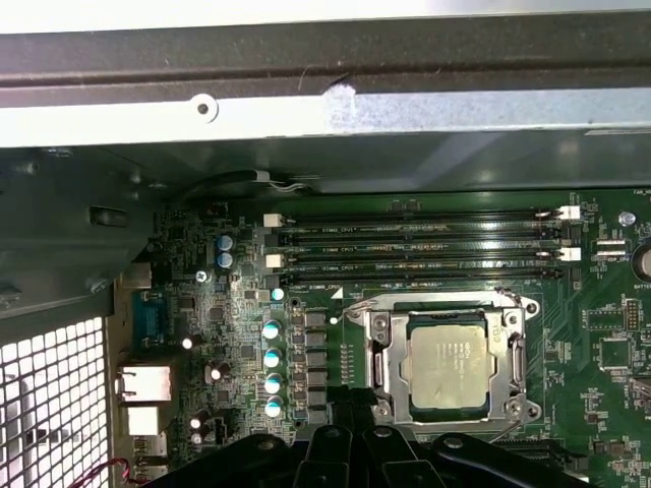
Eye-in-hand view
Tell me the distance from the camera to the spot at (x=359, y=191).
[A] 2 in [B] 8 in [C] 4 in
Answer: [B]
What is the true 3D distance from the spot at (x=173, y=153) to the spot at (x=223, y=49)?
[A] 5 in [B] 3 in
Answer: [B]
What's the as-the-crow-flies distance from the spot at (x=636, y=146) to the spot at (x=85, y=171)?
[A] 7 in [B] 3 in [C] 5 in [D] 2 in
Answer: [A]
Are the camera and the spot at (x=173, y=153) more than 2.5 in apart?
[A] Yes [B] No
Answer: [A]
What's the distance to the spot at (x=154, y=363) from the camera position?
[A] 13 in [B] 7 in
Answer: [B]
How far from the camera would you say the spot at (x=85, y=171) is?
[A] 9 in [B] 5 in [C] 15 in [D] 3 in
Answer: [B]
